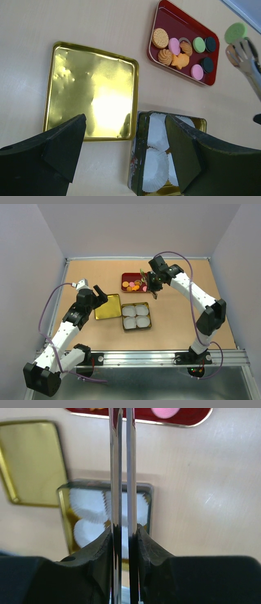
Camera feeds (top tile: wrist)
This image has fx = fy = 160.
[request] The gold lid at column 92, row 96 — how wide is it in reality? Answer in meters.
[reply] 0.176m
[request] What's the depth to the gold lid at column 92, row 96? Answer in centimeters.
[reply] 31.0cm
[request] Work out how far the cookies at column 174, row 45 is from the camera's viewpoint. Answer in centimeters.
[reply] 39.8cm
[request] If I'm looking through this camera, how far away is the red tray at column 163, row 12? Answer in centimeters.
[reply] 40.3cm
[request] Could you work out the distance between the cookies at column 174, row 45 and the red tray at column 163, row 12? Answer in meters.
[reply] 0.092m
